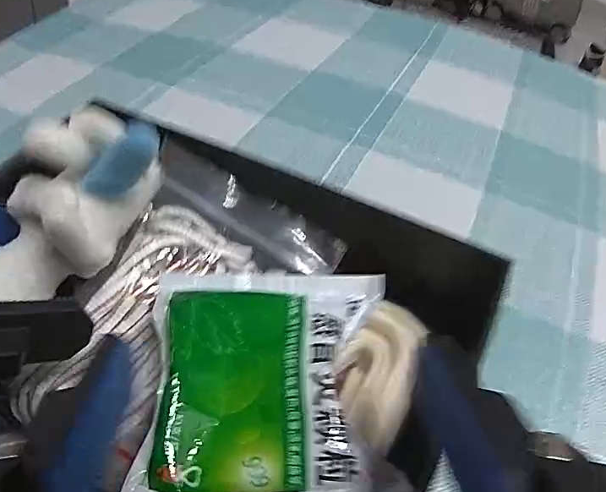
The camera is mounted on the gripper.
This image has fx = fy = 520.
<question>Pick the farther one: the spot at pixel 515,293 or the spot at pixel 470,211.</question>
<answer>spot at pixel 470,211</answer>
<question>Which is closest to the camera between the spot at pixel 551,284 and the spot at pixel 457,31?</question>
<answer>spot at pixel 551,284</answer>
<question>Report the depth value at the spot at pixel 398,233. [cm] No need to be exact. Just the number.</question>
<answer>17</answer>
